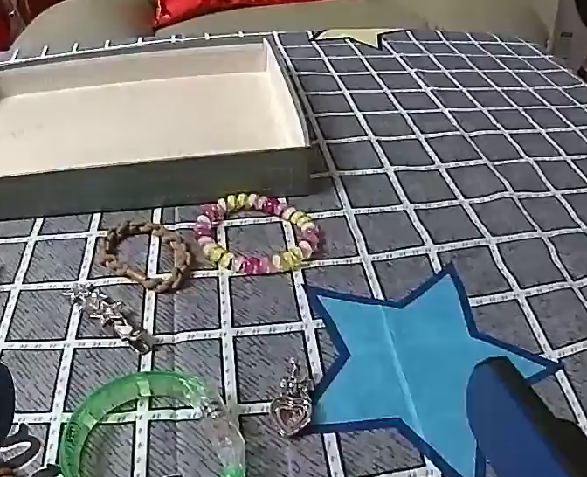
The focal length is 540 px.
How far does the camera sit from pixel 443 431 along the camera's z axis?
216 millimetres

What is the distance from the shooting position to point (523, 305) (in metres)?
0.272

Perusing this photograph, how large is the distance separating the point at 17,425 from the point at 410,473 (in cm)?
17.1

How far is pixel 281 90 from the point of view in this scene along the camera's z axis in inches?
16.68

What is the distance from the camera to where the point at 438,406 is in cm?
22.6

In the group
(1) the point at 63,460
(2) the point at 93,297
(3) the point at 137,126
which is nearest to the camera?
(1) the point at 63,460

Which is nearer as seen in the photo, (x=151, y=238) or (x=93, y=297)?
(x=93, y=297)

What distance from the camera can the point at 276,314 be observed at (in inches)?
10.49

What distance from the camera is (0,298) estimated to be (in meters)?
0.266

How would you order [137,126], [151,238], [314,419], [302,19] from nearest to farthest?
[314,419], [151,238], [137,126], [302,19]

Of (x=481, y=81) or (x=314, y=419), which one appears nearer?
(x=314, y=419)

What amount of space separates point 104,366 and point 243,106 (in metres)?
0.270

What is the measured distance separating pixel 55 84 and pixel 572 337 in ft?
1.560

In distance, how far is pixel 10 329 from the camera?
0.819ft

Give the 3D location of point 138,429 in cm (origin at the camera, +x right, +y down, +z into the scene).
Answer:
(-6.4, 8.2, 21.3)

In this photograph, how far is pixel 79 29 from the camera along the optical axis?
81.9 centimetres

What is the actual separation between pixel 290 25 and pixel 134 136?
1.912 feet

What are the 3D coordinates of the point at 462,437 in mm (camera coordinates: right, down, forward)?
(74, 85, 213)

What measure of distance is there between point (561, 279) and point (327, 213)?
0.149 meters

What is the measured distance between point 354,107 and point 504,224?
17.8cm

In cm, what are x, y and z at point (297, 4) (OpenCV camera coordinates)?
(1.4, -44.6, 96.4)

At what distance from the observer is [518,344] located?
0.827ft

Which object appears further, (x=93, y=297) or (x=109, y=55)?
(x=109, y=55)
